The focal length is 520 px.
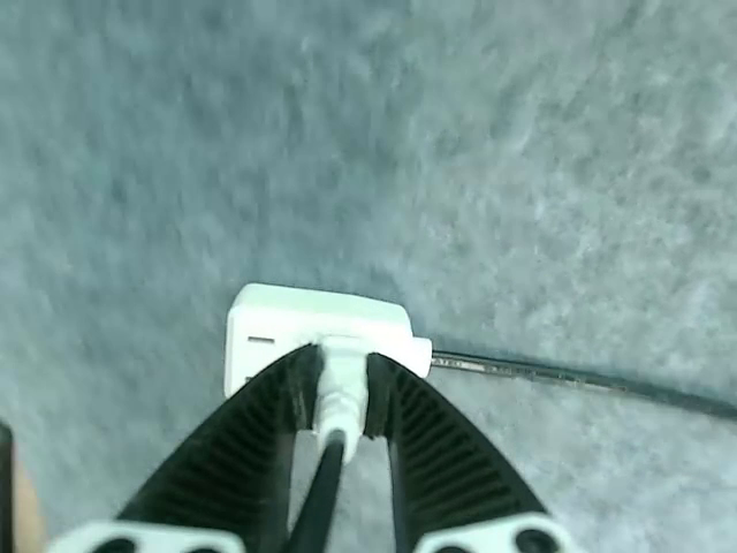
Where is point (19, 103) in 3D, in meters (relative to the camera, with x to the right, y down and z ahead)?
(-0.103, -0.049, 0.146)

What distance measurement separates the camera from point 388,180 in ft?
0.50

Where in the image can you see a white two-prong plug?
(342,398)

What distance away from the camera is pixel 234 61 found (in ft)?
0.46

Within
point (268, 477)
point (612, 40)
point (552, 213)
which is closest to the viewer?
point (268, 477)

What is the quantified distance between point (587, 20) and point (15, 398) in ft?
0.75

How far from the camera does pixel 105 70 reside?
0.14 metres

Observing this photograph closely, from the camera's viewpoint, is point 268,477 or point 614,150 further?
point 614,150

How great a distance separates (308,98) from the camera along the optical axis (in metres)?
0.14

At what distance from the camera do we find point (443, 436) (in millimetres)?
100

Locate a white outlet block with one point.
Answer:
(302, 326)

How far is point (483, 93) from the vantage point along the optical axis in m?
0.14

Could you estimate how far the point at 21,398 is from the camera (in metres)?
0.19

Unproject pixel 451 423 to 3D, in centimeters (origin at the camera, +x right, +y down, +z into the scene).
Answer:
(1.4, 2.9, 10.3)

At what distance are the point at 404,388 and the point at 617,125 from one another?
0.10 meters

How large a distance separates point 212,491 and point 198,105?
0.346ft

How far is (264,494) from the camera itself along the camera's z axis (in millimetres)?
87

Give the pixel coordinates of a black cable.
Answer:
(576, 378)

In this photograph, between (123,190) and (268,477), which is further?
(123,190)

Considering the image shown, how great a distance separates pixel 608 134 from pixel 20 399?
0.728 feet
